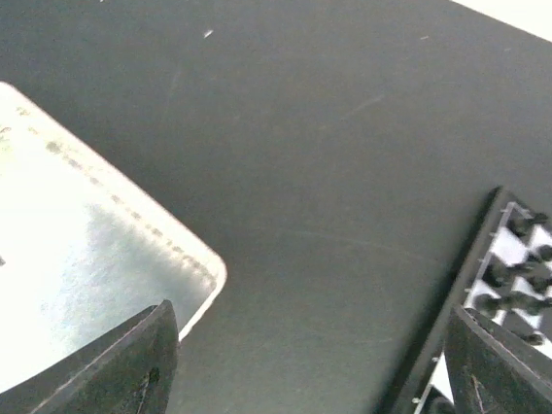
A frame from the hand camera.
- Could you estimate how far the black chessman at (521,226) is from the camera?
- approx. 0.339 meters
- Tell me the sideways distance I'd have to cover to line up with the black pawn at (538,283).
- right: 0.189 meters
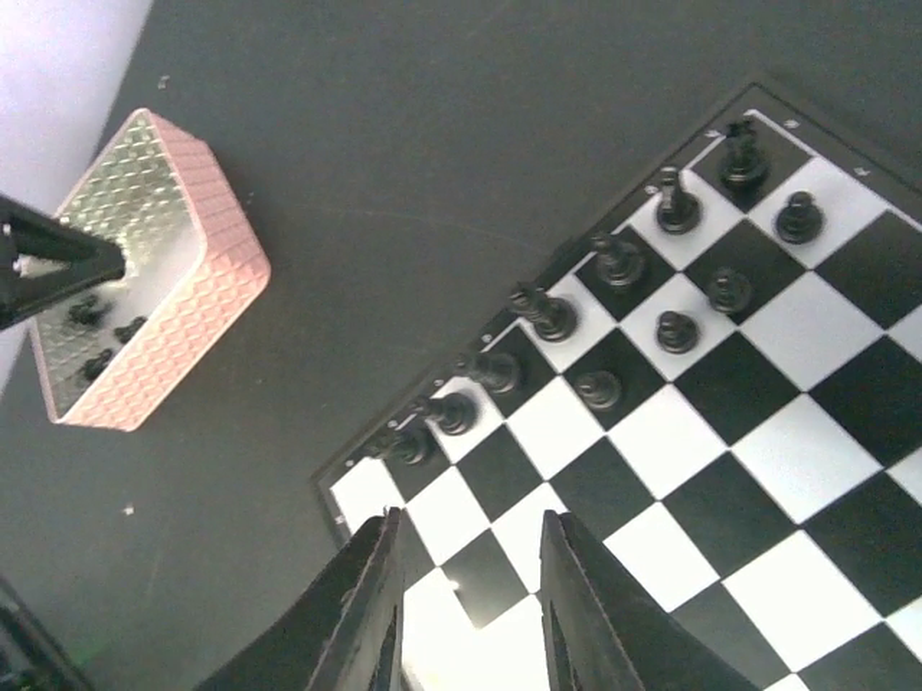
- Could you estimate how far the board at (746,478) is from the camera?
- approx. 0.195 meters
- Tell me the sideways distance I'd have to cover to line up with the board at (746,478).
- right: 0.097 meters
